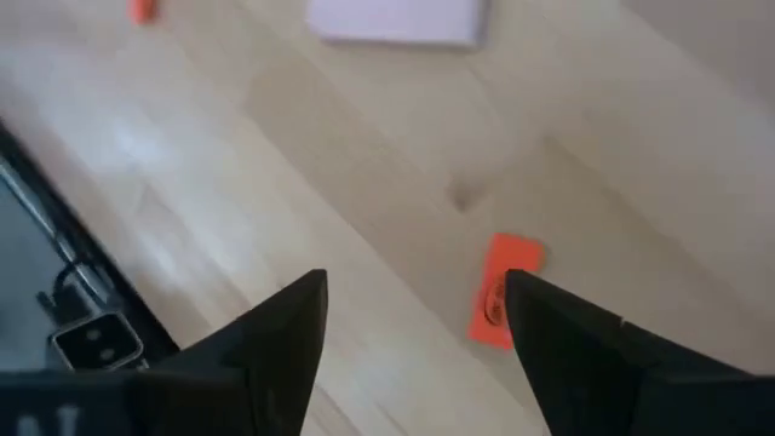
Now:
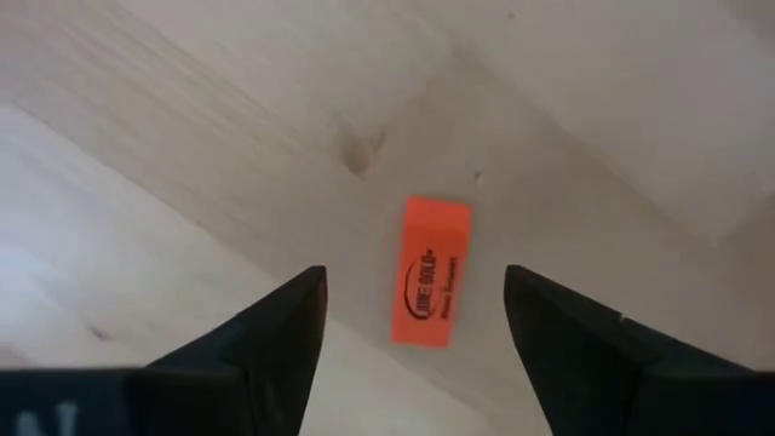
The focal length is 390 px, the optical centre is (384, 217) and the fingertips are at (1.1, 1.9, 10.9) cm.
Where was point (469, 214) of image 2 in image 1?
[539, 249]
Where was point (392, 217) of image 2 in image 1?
[483, 245]
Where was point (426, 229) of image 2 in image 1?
[505, 257]
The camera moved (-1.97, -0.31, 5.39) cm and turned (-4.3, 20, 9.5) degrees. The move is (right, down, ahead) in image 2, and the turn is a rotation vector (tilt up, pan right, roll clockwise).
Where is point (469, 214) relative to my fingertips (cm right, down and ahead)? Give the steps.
Same point in image 1: (539, 249)
Lens distortion: small
Without the rotation = (539, 249) rotated by (4.3, -20, -9.5) degrees = (396, 205)
Disparity in x = 396 − 469 = -73 px
Pixels from centre = 396 − 384 = 12 px
Depth = (focal length × move right − pixels from centre × move ahead) ÷ disparity = (390 × (-1.97) − 12 × 5.39) ÷ (-73) = (-768.3 − 64.68) ÷ (-73) = -832.98 ÷ (-73) = 11.4 cm
Right of the camera = (x − centre x) × depth ÷ focal length = (469 − 384) × 11.4 ÷ 390 = 2.5 cm
Down from the camera = (y − centre y) × depth ÷ focal length = (214 − 217) × 11.4 ÷ 390 = -0.1 cm
From the fingertips = (right, down, depth) − fingertips = (2.5, -0.1, 11.4) − (1.1, 1.9, 10.9) = (1.4, -2.0, 0.5) cm
Would closing now pinch that exact spot? maybe
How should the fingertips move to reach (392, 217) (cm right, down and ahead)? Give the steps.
Same point in image 1: (483, 245)
Lens distortion: small
Without the rotation = (483, 245) rotated by (4.3, -20, -9.5) degrees = (346, 210)
Disparity in x = 346 − 392 = -46 px
Pixels from centre = 346 − 384 = -38 px
Depth = (focal length × move right − pixels from centre × move ahead) ÷ disparity = (390 × (-1.97) − (-38) × 5.39) ÷ (-46) = (-768.3 − (-204.82)) ÷ (-46) = -563.48 ÷ (-46) = 12.2 cm
Right of the camera = (x − centre x) × depth ÷ focal length = (392 − 384) × 12.2 ÷ 390 = 0.3 cm
Down from the camera = (y − centre y) × depth ÷ focal length = (217 − 217) × 12.2 ÷ 390 = 0.0 cm
From the fingertips = (right, down, depth) − fingertips = (0.3, 0.0, 12.2) − (1.1, 1.9, 10.9) = (-0.8, -1.9, 1.3) cm
Would closing now pinch that exact spot? no
